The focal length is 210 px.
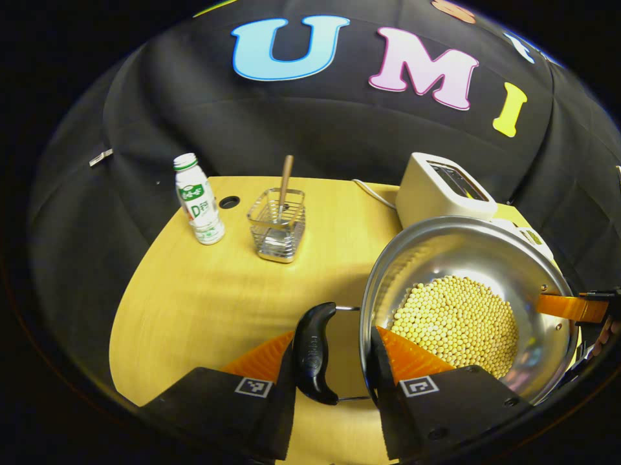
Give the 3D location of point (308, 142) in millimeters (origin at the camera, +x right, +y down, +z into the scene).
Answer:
(-16, -319, 600)

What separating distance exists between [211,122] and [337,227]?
1.725 ft

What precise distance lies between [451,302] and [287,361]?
195 mm

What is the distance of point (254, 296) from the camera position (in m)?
0.315

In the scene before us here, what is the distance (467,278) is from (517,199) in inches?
38.30

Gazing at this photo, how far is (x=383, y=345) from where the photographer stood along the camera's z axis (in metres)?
0.104

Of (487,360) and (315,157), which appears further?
(315,157)

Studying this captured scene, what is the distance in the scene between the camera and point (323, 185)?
1.929 ft

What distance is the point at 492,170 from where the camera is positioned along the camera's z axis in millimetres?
580

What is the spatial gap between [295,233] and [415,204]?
0.243 meters

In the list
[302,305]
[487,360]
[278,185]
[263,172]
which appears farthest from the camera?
[263,172]

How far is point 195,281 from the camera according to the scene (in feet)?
1.063

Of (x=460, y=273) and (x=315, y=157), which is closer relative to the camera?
(x=460, y=273)

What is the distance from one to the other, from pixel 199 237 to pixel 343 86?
57.3cm

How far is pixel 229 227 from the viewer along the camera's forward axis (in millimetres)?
440

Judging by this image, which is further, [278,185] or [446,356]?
[278,185]

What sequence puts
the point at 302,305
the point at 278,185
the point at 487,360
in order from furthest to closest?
the point at 278,185
the point at 302,305
the point at 487,360

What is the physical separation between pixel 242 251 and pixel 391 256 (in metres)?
0.299

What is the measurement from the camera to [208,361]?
0.711ft

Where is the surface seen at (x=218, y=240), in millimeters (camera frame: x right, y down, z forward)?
(-190, 17, 401)

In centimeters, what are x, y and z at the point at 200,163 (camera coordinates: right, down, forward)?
(-38.1, -26.1, 60.2)

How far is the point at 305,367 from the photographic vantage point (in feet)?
0.315

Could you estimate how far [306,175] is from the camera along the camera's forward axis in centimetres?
69.6
